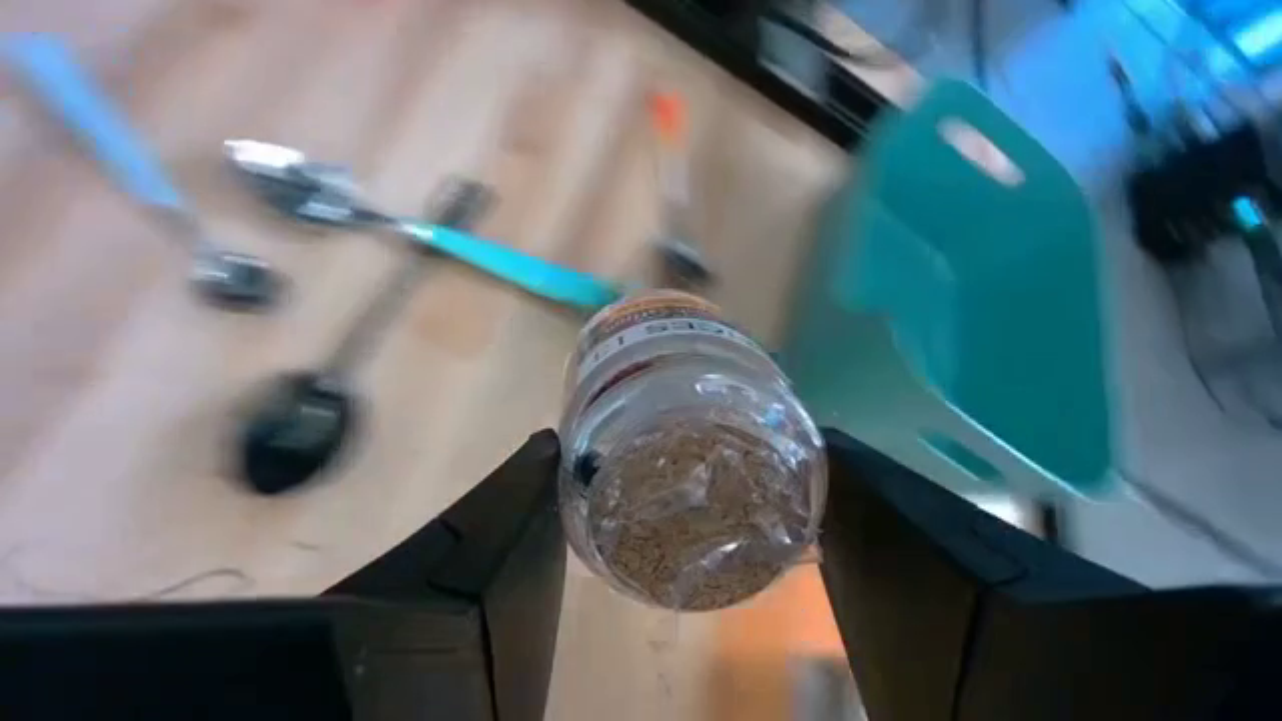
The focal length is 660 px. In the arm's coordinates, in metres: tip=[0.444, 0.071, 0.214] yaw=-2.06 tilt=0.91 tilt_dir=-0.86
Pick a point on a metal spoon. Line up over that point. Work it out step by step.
Metal spoon: pixel (305, 417)
Where the gripper would land: (701, 466)
Gap right in the picture ≈ -0.073 m
Gap up in the picture ≈ 0.065 m
Picture right, in the arm's axes = (cos(yaw), sin(yaw)) = (cos(-2.06), sin(-2.06)) = (-0.470, -0.883)
Picture up, in the arm's axes = (-sin(yaw), cos(yaw)) = (0.883, -0.470)
Move = gap right × picture right + gap up × picture up = -0.073 × (-0.470, -0.883) + 0.065 × (0.883, -0.470) = (0.092, 0.034) m
Target = tip + move = (0.444, 0.071) + (0.092, 0.034) = (0.536, 0.105) m
Distance to move = √(0.092² + 0.034²) = 0.098 m
Lined up before moving (within 0.02 m)? 0.098 ≥ 0.02, so no
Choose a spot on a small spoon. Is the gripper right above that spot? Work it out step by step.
Small spoon: pixel (305, 189)
Where the gripper would land: (701, 466)
Gap right in the picture ≈ -0.096 m
Gap up in the picture ≈ 0.179 m
Picture right, in the arm's axes = (cos(yaw), sin(yaw)) = (cos(-2.06), sin(-2.06)) = (-0.470, -0.883)
Picture up, in the arm's axes = (-sin(yaw), cos(yaw)) = (0.883, -0.470)
Move = gap right × picture right + gap up × picture up = -0.096 × (-0.470, -0.883) + 0.179 × (0.883, -0.470) = (0.203, 0.001) m
Target = tip + move = (0.444, 0.071) + (0.203, 0.001) = (0.647, 0.072) m
Distance to move = √(0.203² + 0.001²) = 0.203 m
Lined up (within 0.02 m)? 0.203 ≥ 0.02, so no
